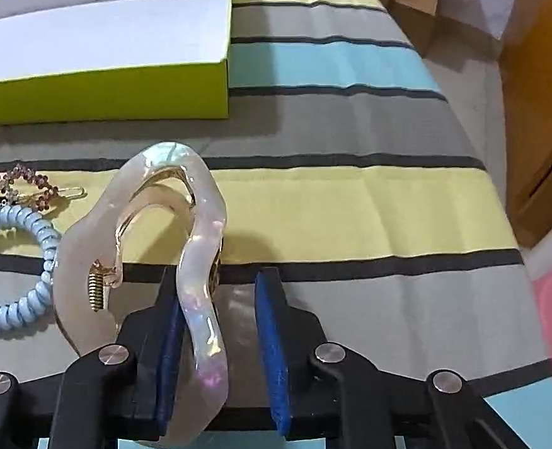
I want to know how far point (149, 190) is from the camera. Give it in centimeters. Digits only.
10.8
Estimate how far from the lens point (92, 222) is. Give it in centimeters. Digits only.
10.3
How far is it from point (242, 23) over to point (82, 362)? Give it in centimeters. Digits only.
23.0
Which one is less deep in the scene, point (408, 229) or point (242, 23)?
point (408, 229)
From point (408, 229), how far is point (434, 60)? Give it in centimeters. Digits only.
116.0
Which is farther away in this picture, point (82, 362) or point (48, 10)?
point (48, 10)
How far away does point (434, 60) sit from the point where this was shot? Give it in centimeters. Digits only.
108.8
